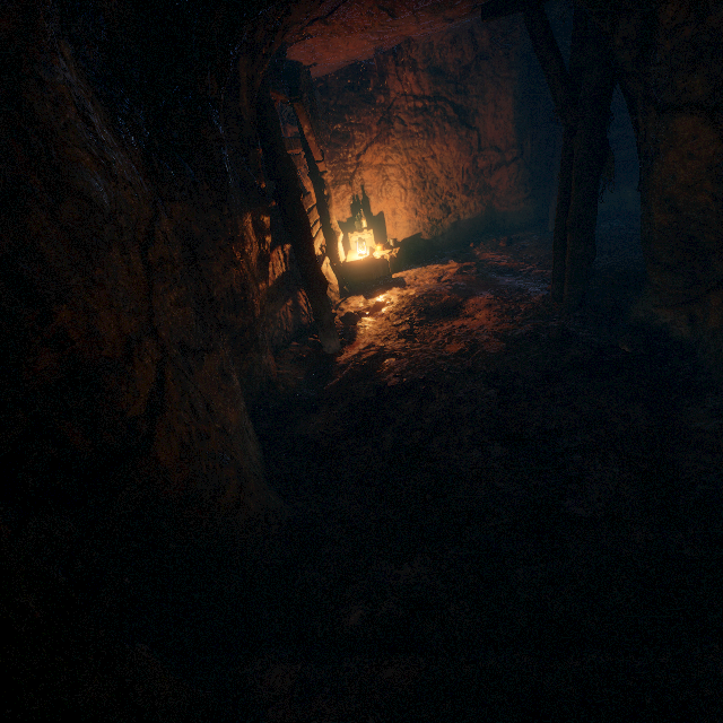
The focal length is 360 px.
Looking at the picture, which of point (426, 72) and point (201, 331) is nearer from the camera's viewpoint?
point (201, 331)

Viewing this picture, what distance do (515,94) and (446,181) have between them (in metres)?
2.26

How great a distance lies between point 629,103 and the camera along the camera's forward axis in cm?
433

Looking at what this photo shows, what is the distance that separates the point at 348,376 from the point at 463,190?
23.2 ft

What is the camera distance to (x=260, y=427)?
16.5 ft

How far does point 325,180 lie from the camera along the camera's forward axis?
8219mm

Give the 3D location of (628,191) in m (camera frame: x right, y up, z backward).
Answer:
(6.89, 4.39, -9.33)

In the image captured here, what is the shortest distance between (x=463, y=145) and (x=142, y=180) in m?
8.44

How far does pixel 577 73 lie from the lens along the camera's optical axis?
4559mm

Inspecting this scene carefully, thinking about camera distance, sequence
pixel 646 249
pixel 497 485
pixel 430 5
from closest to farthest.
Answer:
pixel 497 485 < pixel 646 249 < pixel 430 5

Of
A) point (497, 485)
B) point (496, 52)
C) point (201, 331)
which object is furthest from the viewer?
point (496, 52)

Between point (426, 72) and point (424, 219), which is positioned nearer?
point (426, 72)

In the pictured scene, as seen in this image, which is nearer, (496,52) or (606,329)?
(606,329)

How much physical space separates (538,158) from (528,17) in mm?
5334

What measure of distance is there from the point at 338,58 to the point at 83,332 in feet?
25.2

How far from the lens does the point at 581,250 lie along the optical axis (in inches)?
214

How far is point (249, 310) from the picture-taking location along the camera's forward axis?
498 cm

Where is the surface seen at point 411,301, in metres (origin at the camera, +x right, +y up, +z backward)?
(1.02, 1.22, -7.31)

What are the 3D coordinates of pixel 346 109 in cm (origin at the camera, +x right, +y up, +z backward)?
(-38, 622, -891)

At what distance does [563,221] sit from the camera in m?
5.52

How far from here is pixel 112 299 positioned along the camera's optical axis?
2412 mm

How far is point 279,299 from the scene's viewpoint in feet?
22.0

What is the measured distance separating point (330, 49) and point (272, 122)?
300 cm
